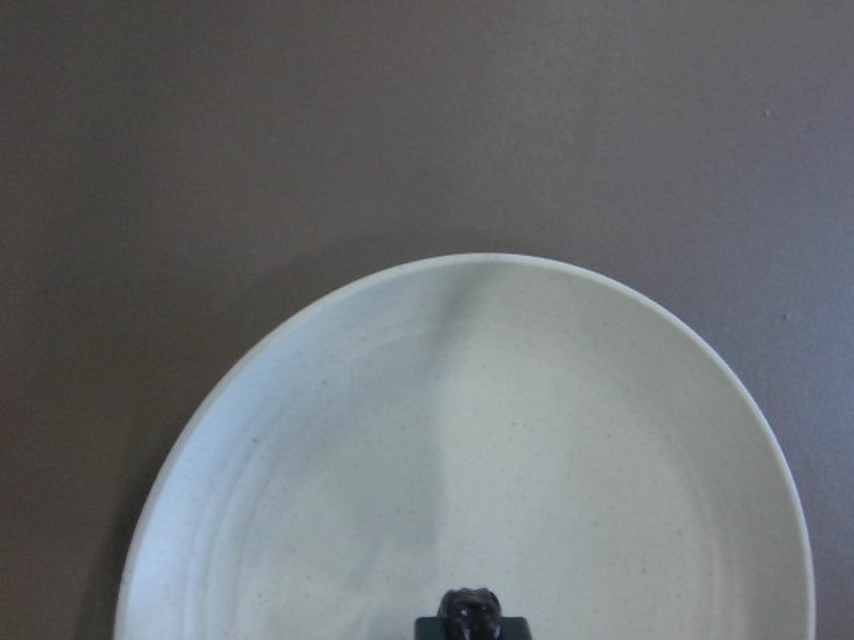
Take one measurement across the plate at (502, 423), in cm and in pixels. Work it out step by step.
True size ≈ 18.5 cm
Edges: (174, 447), (778, 447)
Size in pixels = 778 - 174 = 604 px
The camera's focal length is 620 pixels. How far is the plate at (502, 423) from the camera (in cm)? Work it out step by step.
Distance from the camera = focal length × true size / size in pixels = 620 × 18.5 / 604 = 19.0 cm
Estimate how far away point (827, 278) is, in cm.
23.9
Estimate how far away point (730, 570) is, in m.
0.206
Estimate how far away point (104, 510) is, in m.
0.173
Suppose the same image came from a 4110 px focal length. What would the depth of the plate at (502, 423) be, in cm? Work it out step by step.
Distance from the camera = focal length × true size / size in pixels = 4110 × 18.5 / 604 = 125.9 cm
